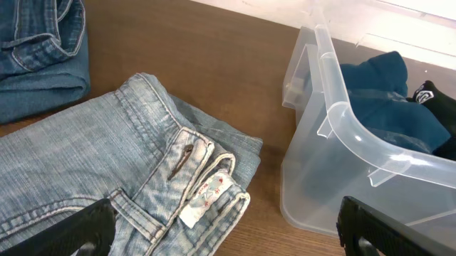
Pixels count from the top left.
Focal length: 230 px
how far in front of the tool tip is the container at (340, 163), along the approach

Estimated 5.2 centimetres.

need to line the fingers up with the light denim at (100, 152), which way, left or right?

Left for the light denim at (100, 152).

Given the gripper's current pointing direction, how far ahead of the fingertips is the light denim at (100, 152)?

Around 9.1 centimetres forward.

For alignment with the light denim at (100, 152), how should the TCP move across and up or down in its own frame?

Move the gripper 10.5 centimetres left and 2.9 centimetres down.

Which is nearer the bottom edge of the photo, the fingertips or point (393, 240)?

Point (393, 240) is nearer the bottom of the photo than the fingertips.

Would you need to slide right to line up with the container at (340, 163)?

yep

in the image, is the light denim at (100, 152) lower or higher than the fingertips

The light denim at (100, 152) is higher in the image.

